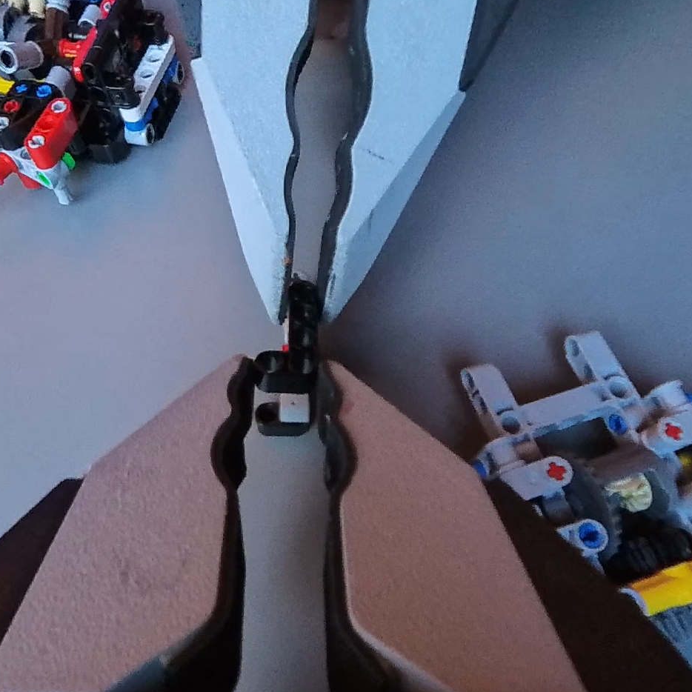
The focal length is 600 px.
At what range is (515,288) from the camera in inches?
7.96

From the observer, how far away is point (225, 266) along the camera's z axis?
7.78 inches

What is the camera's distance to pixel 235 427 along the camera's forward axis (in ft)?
0.350

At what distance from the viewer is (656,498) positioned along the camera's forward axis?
5.94 inches

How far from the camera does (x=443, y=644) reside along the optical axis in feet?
0.221

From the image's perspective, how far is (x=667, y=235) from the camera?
0.218m

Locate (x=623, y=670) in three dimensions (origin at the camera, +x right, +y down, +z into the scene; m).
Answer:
(0.031, 0.037, 0.066)

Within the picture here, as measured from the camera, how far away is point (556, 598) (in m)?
0.075

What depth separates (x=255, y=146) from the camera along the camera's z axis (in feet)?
0.477

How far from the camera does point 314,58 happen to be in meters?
0.250
